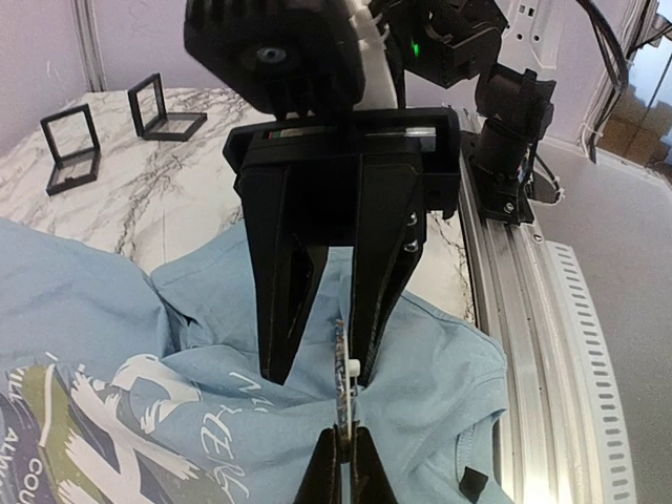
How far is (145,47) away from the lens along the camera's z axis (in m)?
0.542

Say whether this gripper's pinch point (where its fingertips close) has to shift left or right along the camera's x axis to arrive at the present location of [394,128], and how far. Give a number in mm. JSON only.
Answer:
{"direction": "right", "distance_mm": 19}

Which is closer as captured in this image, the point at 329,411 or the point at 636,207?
the point at 329,411

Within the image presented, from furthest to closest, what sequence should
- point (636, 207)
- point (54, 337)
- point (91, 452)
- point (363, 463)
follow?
point (636, 207), point (54, 337), point (91, 452), point (363, 463)

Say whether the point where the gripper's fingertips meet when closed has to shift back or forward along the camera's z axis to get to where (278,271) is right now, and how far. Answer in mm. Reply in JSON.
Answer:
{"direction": "forward", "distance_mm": 31}

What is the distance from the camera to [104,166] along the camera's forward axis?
368 mm

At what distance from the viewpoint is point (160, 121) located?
43.6cm

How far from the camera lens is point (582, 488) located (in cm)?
17.3

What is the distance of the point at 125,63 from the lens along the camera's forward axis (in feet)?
1.853

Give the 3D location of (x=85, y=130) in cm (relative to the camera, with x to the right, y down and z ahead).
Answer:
(-40.5, -20.2, 43.2)

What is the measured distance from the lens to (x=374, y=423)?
0.602 feet

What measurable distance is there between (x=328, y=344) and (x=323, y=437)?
0.147 metres

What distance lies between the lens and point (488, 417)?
205 millimetres

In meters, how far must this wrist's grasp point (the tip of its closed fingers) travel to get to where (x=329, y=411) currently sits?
0.102

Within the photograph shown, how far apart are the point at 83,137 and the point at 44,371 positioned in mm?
395

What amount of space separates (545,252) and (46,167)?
638 mm

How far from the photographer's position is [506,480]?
182 mm

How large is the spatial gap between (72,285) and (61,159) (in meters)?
0.245

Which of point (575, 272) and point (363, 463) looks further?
point (575, 272)

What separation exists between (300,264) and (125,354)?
0.165m

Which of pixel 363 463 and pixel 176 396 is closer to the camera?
pixel 363 463

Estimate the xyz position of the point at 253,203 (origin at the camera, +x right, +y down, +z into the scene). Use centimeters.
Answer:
(-3.3, -2.1, 12.9)

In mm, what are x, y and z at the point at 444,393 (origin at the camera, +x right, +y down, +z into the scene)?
(62, 81, 199)

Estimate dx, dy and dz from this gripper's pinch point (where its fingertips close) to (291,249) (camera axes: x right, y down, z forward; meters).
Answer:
(-0.020, -0.057, 0.040)

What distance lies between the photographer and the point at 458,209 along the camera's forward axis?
36.2 centimetres

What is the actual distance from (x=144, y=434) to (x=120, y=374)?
0.199 ft

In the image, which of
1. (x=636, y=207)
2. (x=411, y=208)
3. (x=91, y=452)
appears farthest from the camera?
(x=636, y=207)
